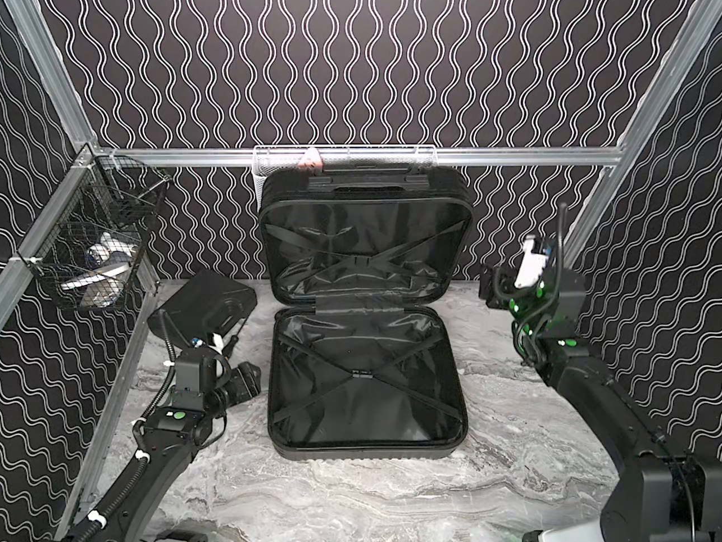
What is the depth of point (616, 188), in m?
0.990
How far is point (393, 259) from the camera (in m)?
0.892
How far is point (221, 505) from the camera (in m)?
0.842
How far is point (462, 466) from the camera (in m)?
0.891
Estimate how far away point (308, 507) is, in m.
0.836
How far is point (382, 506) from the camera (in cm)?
84.1
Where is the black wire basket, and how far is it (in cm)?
(86, 252), 85.5 cm
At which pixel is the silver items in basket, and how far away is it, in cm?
(103, 281), 74.9 cm
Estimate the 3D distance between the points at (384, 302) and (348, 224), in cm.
23.6
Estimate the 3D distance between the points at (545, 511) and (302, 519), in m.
0.485
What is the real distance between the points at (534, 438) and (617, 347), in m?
0.295
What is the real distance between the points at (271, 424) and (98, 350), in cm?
48.1
